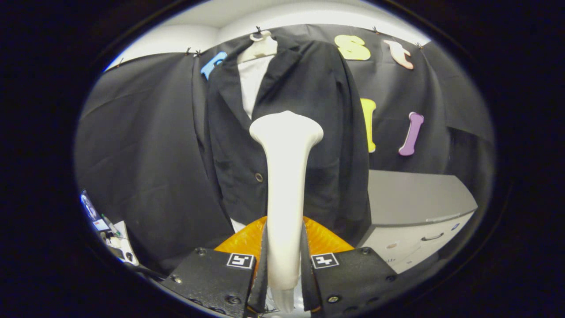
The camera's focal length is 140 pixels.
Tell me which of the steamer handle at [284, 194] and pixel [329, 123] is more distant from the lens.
Pixel [329, 123]

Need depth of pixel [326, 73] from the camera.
Approx. 24.1 cm

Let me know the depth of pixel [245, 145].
Approx. 33.2 cm

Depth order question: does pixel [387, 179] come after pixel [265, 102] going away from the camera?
Yes

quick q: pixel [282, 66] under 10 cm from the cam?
No

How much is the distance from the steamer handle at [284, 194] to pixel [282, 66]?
Approx. 29.4 cm

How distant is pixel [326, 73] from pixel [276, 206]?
Approx. 30.6 cm

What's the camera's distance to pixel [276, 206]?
Approx. 12.1 cm

